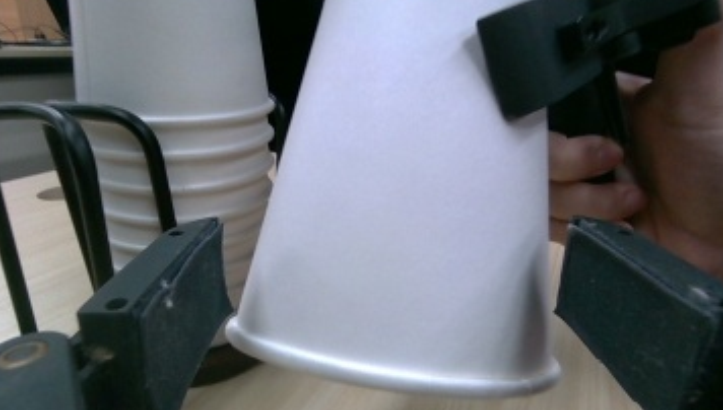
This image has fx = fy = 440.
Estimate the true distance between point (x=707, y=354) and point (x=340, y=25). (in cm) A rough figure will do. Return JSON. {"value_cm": 10}
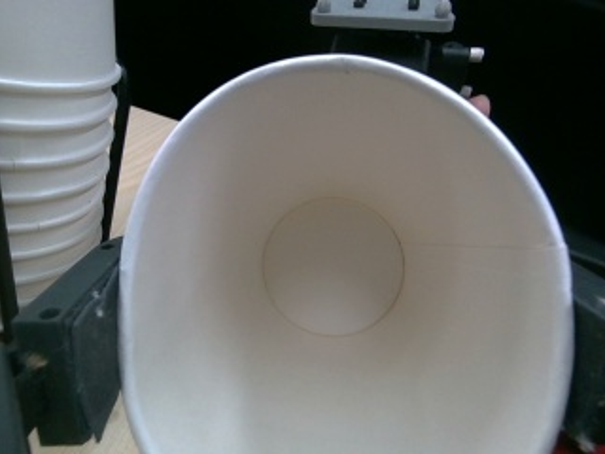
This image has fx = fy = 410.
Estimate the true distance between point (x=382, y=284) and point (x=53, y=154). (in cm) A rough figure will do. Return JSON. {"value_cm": 13}
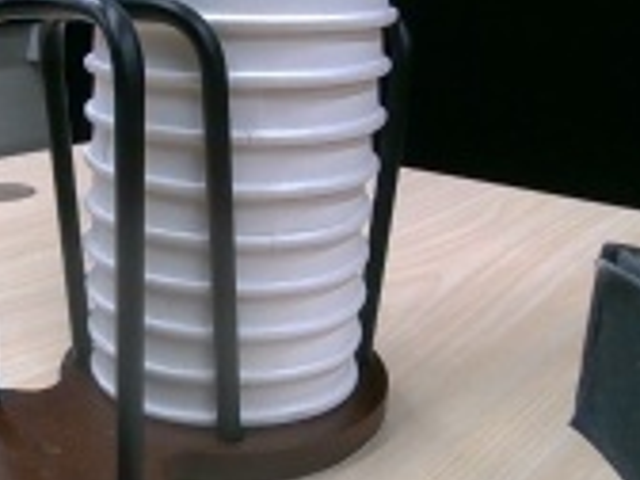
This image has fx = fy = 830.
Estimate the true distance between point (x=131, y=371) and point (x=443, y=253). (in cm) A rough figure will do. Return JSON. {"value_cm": 26}
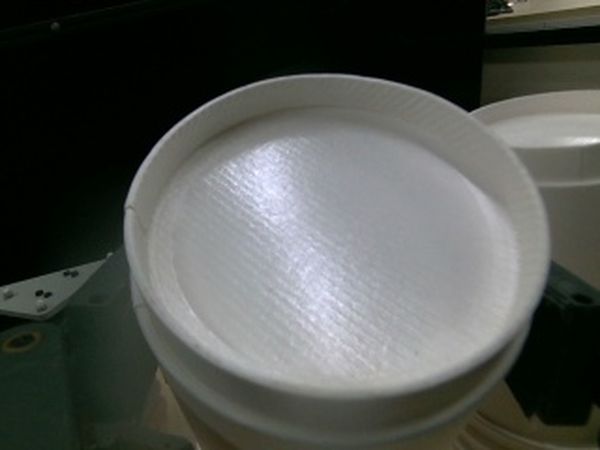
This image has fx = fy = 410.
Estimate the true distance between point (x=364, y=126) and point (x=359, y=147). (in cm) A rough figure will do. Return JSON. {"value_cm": 1}
